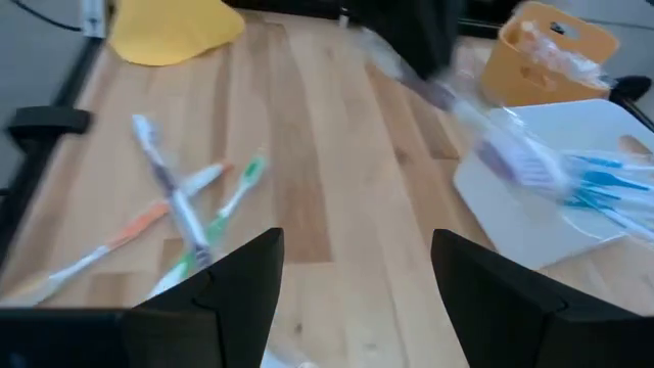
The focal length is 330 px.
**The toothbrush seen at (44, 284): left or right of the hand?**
left

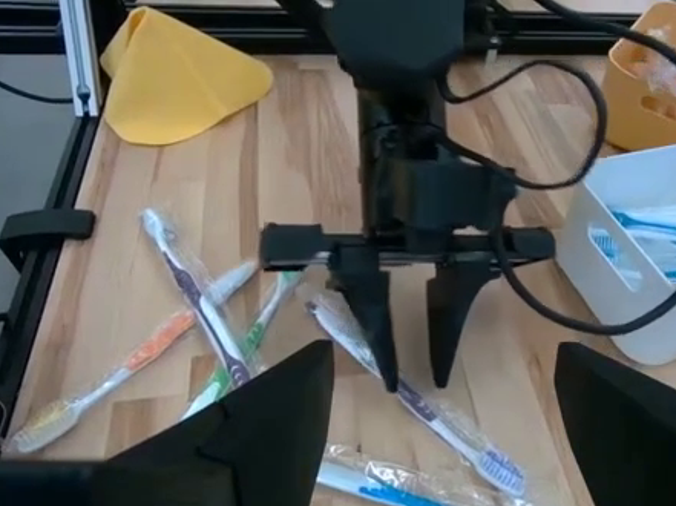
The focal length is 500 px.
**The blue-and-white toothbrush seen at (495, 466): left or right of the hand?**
right

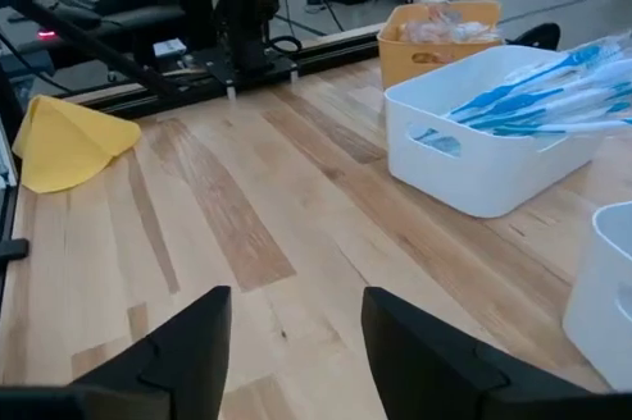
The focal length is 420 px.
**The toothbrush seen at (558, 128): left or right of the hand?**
right

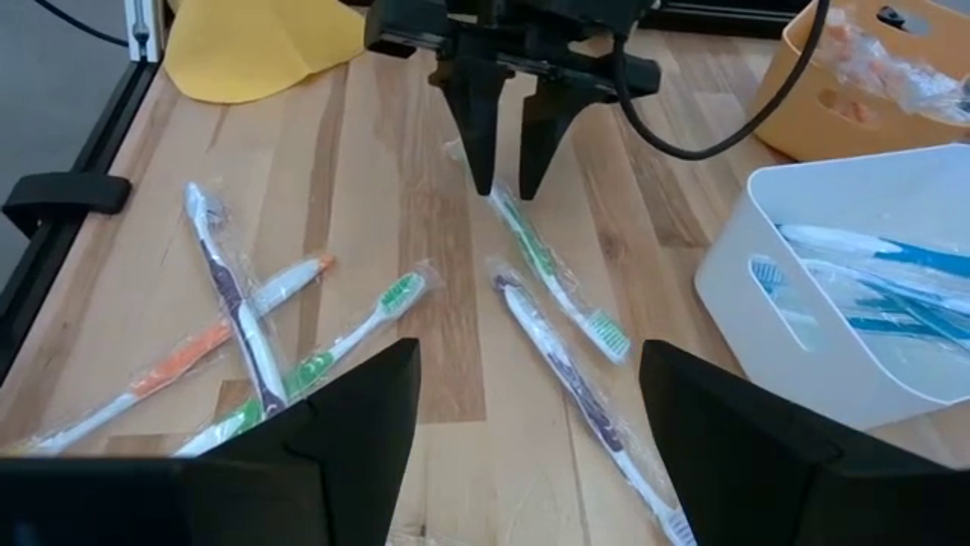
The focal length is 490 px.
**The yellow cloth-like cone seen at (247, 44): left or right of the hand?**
left

